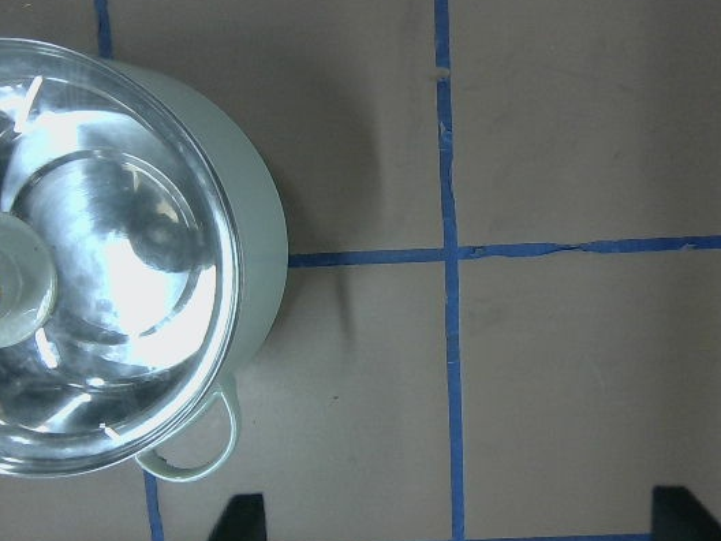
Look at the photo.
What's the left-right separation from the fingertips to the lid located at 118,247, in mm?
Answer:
left 211 mm
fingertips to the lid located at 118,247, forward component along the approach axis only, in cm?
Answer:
around 28 cm
